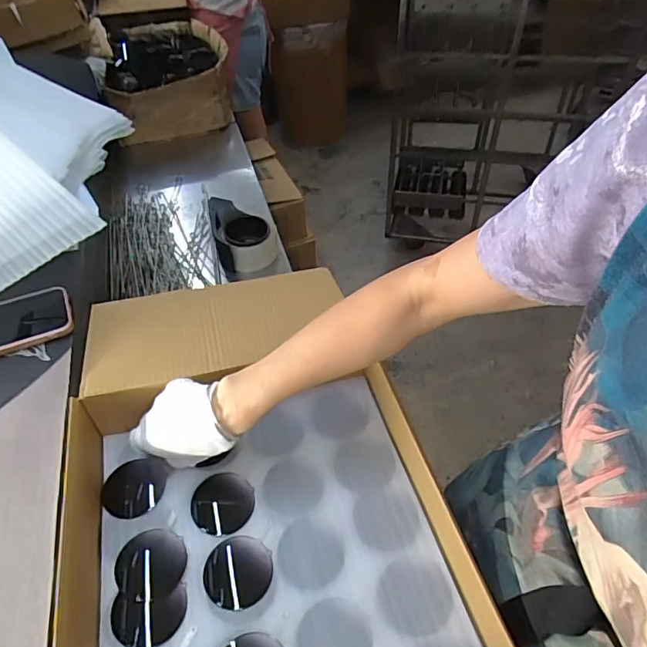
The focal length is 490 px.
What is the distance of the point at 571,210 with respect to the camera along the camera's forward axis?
0.842ft

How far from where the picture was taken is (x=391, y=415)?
1.837 feet

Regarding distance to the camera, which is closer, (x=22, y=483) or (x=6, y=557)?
(x=6, y=557)

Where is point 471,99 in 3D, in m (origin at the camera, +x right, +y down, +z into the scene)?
(0.631, -0.953, 2.119)

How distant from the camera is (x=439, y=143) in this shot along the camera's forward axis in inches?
96.77

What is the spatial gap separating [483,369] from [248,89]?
4.159 ft

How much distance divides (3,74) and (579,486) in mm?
1044

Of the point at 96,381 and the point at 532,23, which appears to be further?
the point at 532,23

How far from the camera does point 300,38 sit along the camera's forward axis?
2.320 meters

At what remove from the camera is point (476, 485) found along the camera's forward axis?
1.787 ft

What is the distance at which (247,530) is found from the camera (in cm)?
49.2

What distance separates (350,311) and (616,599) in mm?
272

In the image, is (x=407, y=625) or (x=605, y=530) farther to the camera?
(x=407, y=625)

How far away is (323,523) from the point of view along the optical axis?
495 millimetres

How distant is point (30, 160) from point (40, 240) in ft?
0.535

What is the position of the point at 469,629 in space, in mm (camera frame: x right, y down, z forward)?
(125, 263, 424)

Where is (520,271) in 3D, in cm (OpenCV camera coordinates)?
(12.5, -3.3, 31.5)

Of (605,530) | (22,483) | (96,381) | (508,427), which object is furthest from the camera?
(508,427)

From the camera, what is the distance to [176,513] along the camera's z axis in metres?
0.497

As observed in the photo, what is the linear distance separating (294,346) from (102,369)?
226 mm

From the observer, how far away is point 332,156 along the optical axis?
2.631 metres

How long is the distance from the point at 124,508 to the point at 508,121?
81.83 inches

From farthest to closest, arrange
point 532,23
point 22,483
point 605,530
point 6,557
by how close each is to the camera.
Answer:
point 532,23 → point 22,483 → point 6,557 → point 605,530
